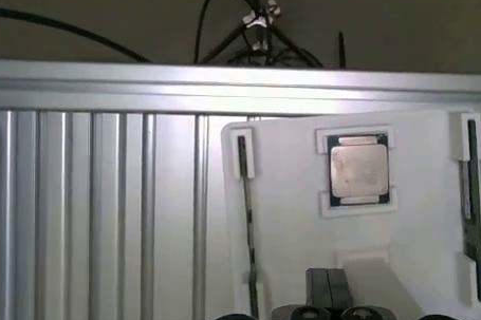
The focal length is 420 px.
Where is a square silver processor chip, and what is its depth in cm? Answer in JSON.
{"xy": [358, 157], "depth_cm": 30.1}
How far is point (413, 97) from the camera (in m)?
0.325
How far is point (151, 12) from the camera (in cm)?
114.1
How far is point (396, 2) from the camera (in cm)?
119.1
